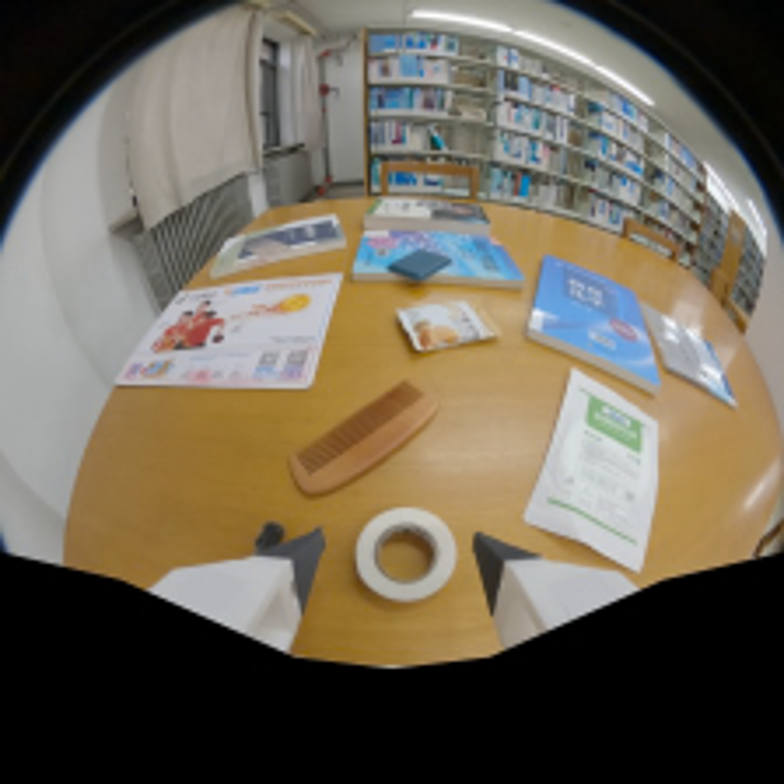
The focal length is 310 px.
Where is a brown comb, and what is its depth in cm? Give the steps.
Position in the image: (362, 439)
Opposite edges: (299, 484), (426, 396)
Apparent size = √((426 − 299)² + (484 − 396)²) = 155 px
Physical size ≈ 13.2 cm
Distance = focal length × physical size / apparent size = 310 × 13.2 / 155 = 26.4 cm
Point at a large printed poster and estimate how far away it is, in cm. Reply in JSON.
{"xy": [232, 330], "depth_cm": 35.2}
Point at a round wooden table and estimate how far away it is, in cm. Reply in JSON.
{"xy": [159, 474], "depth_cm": 22.1}
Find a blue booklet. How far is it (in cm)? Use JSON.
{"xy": [593, 320], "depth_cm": 35.3}
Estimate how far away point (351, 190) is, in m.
3.477
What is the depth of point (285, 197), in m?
2.544
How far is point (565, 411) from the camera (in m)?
0.265
